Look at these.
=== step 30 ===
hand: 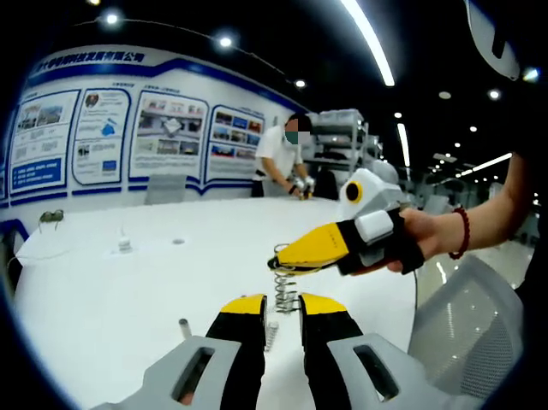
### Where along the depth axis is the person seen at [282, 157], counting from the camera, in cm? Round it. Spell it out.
one hundred fifty-nine centimetres

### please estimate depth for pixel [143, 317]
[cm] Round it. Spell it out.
nineteen centimetres

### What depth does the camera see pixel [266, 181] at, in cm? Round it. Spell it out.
one hundred sixty-two centimetres

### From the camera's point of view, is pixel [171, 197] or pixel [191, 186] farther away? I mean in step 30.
pixel [191, 186]

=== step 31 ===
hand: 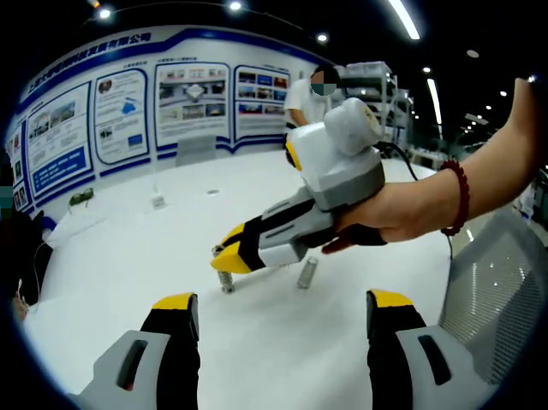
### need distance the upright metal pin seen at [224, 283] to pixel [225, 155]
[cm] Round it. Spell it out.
two hundred thirty-three centimetres

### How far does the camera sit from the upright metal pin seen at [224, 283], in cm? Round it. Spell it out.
twenty centimetres

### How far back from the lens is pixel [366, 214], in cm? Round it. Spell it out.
thirteen centimetres

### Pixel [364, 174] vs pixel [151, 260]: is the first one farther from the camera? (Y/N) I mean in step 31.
N

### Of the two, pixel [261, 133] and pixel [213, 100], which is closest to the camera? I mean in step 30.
pixel [213, 100]

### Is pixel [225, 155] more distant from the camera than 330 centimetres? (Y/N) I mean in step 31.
N

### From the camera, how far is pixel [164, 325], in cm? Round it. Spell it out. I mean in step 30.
nineteen centimetres

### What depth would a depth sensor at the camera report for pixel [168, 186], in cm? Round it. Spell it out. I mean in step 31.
sixty centimetres

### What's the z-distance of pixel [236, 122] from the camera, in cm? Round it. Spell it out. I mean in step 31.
two hundred eighteen centimetres

